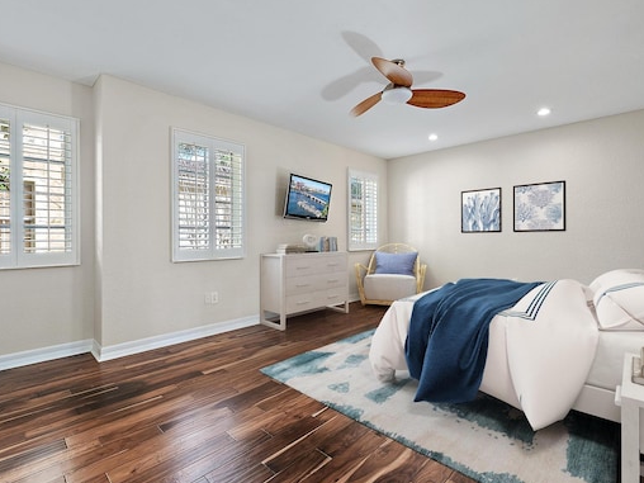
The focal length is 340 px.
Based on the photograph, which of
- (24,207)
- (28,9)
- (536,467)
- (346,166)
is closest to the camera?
(536,467)

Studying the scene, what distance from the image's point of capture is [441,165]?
577 cm

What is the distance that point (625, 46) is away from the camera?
2723mm

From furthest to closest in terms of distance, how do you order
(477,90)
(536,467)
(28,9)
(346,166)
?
(346,166)
(477,90)
(28,9)
(536,467)

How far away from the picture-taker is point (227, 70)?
3062mm

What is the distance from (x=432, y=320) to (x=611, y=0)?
2317mm

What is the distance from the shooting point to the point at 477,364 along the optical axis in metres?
2.03

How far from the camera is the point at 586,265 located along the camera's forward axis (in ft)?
14.6

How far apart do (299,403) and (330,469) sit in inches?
26.0

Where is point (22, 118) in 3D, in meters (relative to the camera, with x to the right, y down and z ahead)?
(-2.60, -1.06, 2.92)

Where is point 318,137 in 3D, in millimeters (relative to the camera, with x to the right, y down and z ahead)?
(-53, -1546, 5106)

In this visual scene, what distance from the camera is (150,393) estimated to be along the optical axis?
2.43 m

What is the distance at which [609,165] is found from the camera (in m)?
4.28

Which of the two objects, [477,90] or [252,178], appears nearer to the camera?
[477,90]

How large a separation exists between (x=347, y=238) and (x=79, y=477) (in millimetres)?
4563

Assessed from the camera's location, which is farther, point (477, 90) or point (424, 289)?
point (424, 289)

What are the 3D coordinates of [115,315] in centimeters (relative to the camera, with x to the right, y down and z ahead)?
(-194, 69, 317)

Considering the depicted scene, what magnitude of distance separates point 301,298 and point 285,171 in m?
1.75

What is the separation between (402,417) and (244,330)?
7.96ft

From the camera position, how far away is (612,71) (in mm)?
3132

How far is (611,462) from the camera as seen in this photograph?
1666 mm

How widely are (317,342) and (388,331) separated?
1237 millimetres

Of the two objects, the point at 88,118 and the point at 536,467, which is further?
the point at 88,118
